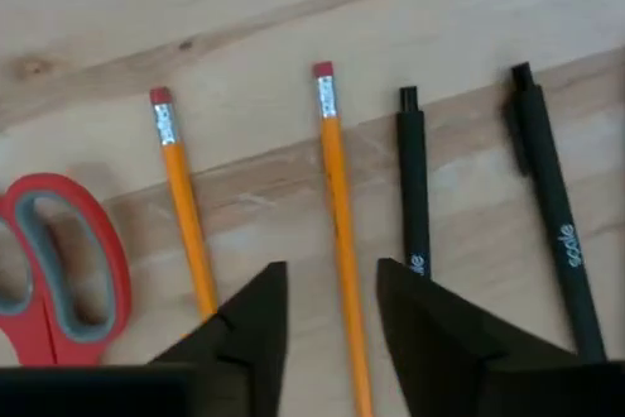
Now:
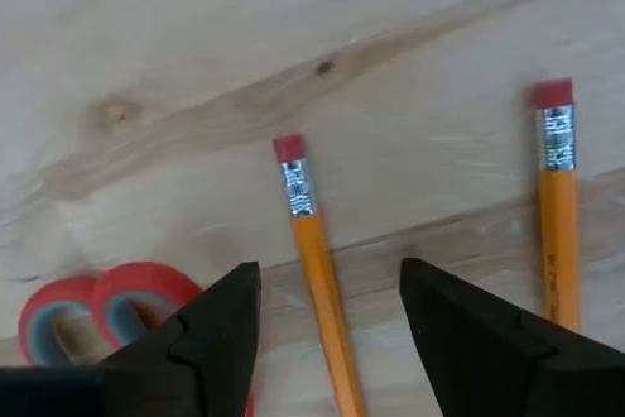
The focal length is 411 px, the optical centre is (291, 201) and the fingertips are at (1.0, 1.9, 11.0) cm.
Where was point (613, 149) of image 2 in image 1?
[362, 109]
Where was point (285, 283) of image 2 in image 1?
[157, 200]
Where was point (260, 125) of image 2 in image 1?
[141, 82]
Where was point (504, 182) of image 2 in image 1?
[301, 128]
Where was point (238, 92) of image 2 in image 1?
[125, 58]
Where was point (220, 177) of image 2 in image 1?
[110, 118]
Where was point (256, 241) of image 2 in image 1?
[136, 167]
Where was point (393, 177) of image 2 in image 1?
[232, 122]
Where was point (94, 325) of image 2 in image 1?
[0, 239]
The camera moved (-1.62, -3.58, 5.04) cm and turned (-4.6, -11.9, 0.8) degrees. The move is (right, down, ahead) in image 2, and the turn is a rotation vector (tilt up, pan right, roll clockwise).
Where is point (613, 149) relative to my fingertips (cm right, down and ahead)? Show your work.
Match in image 1: (362, 109)
Lens distortion: small
Corrected for the turn = (362, 109) rotated by (4.6, 11.9, -0.8) degrees = (456, 65)
Disparity in x = 456 − 613 = -157 px
Pixels from centre = 456 − 291 = 165 px
Depth = (focal length × move right − pixels from centre × move ahead) ÷ disparity = (411 × (-1.62) − 165 × 5.04) ÷ (-157) = (-665.82 − 831.6) ÷ (-157) = -1497.42 ÷ (-157) = 9.5 cm
Right of the camera = (x − centre x) × depth ÷ focal length = (613 − 291) × 9.5 ÷ 411 = 7.4 cm
Down from the camera = (y − centre y) × depth ÷ focal length = (149 − 201) × 9.5 ÷ 411 = -1.2 cm
Offset = (right, down, depth) − fingertips = (7.4, -1.2, 9.5) − (1.0, 1.9, 11.0) = (6.4, -3.1, -1.5) cm
Between the fingers? no
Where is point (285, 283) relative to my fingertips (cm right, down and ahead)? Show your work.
Match in image 1: (157, 200)
Lens distortion: small
Corrected for the turn = (157, 200) rotated by (4.6, 11.9, -0.8) degrees = (246, 169)
Disparity in y = 169 − 283 = -114 px
Pixels from centre = 169 − 201 = -32 px
Depth = (focal length × move down − pixels from centre × move ahead) ÷ disparity = (411 × (-3.58) − (-32) × 5.04) ÷ (-114) = (-1471.38 − (-161.28)) ÷ (-114) = -1310.1 ÷ (-114) = 11.5 cm
Right of the camera = (x − centre x) × depth ÷ focal length = (285 − 291) × 11.5 ÷ 411 = -0.2 cm
Down from the camera = (y − centre y) × depth ÷ focal length = (283 − 201) × 11.5 ÷ 411 = 2.3 cm
Offset = (right, down, depth) − fingertips = (-0.2, 2.3, 11.5) − (1.0, 1.9, 11.0) = (-1.2, 0.4, 0.5) cm
Between the fingers? yes
